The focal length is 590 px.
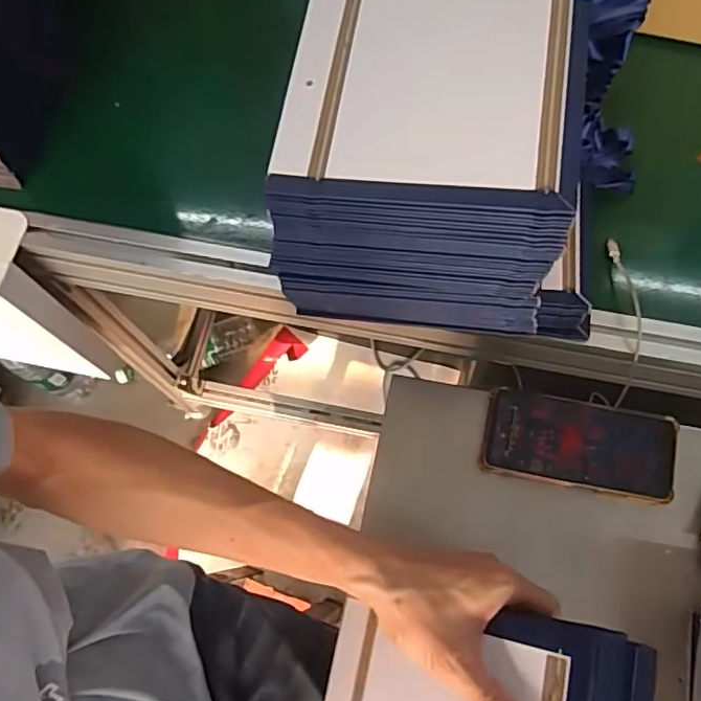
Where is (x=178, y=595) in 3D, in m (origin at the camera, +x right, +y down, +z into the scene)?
(-0.143, 0.207, 0.482)

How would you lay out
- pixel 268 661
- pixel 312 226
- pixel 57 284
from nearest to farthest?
pixel 312 226
pixel 268 661
pixel 57 284

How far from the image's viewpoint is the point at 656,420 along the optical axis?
0.505 meters

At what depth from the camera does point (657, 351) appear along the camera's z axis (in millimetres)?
566

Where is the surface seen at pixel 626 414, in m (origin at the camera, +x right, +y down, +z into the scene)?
(0.249, 0.059, 0.510)

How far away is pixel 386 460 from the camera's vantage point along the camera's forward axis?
0.525 m

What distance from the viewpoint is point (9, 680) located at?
0.926 feet

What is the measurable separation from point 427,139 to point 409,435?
14.20 inches

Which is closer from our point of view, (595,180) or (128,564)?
(128,564)

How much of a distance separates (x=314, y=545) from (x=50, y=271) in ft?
1.709

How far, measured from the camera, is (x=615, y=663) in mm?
305

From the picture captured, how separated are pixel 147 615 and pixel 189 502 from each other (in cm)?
15.6

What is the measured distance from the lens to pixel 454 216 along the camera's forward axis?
409 millimetres

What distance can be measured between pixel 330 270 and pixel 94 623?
12.87 inches

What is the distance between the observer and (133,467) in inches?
15.02

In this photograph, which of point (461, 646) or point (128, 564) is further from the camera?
point (128, 564)

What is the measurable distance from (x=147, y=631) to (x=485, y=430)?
32.8cm

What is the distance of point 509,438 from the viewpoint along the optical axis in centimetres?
51.1

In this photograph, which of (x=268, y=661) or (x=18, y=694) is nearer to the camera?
(x=18, y=694)

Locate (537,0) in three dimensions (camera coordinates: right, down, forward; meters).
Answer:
(0.180, -0.328, 0.596)

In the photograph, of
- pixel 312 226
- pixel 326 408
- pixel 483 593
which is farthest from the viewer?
pixel 326 408

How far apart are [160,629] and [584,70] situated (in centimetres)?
56.3

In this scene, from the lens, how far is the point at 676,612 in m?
0.467
